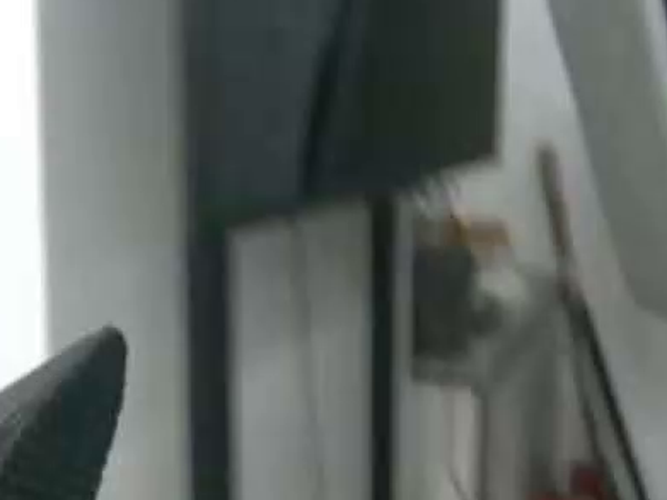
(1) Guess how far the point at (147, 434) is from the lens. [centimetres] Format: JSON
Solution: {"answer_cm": 94.0}
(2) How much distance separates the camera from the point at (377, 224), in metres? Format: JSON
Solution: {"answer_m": 1.282}
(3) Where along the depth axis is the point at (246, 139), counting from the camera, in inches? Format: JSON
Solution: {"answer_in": 31.3}
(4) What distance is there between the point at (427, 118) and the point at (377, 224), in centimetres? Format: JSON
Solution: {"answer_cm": 16.4}
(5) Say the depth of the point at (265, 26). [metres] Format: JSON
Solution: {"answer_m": 0.811}
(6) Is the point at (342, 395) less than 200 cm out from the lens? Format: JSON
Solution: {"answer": true}
